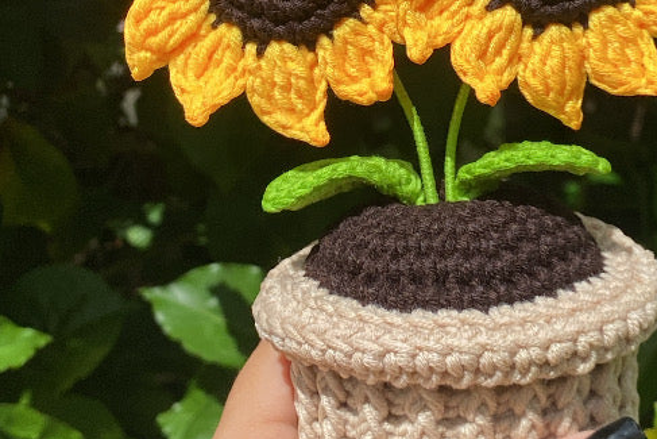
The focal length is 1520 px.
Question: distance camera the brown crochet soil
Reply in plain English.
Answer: The brown crochet soil sits about 0.318 m away.

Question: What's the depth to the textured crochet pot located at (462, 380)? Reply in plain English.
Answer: About 0.305 m from the camera.

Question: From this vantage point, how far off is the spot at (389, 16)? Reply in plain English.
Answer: The camera is 0.324 m from the spot at (389, 16).

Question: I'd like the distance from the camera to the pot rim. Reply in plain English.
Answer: That's 0.304 m.

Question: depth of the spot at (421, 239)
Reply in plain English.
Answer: Depth: 0.323 m.

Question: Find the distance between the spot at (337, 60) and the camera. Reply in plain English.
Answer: 0.322 m, roughly.

